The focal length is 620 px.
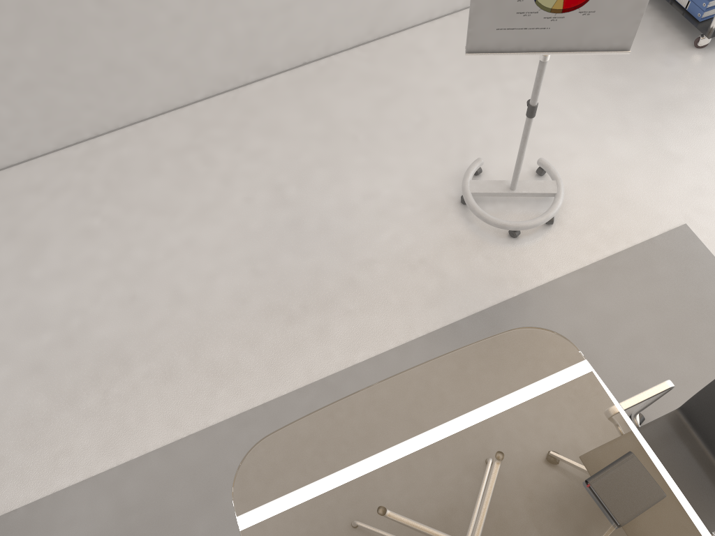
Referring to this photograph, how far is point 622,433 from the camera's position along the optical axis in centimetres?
207

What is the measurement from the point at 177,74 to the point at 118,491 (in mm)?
2415

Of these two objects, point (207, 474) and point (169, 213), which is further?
point (169, 213)

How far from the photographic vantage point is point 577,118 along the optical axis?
372 centimetres

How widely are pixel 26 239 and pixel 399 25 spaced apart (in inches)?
107

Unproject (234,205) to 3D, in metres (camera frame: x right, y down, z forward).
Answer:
(-0.71, -0.36, 3.57)

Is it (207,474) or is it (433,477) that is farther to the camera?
(207,474)

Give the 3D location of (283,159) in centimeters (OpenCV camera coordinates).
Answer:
(-44, -65, 372)

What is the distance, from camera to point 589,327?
120 inches

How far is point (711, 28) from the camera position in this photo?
3803mm

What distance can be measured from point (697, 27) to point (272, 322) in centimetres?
318

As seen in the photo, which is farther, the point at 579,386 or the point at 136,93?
the point at 136,93

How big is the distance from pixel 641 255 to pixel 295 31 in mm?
2439

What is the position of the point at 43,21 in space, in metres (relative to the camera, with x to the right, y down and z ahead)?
(-1.64, -1.28, 3.23)

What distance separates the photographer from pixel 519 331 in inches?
89.8

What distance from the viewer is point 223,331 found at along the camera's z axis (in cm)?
317

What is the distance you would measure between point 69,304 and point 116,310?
0.27 metres

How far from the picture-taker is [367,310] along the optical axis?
10.4ft

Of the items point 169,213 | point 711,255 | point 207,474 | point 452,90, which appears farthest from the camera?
point 452,90

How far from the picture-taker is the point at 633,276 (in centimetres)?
316

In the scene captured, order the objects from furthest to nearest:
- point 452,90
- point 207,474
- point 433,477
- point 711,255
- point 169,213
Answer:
point 452,90, point 169,213, point 711,255, point 207,474, point 433,477

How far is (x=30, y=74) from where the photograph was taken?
343cm

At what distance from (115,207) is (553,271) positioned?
2495 mm
